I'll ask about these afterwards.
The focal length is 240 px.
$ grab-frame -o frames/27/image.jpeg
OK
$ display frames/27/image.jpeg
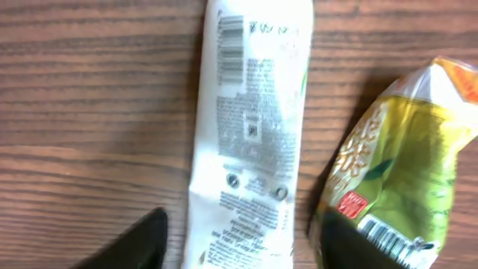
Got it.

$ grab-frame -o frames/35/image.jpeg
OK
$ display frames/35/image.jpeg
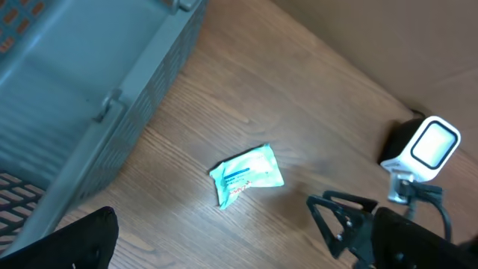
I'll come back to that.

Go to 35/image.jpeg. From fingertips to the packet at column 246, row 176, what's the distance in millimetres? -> approximately 340 mm
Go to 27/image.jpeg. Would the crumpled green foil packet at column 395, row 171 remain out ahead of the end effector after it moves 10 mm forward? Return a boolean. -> true
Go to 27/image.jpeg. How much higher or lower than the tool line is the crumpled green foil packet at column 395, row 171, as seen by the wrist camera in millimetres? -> up: 2 mm
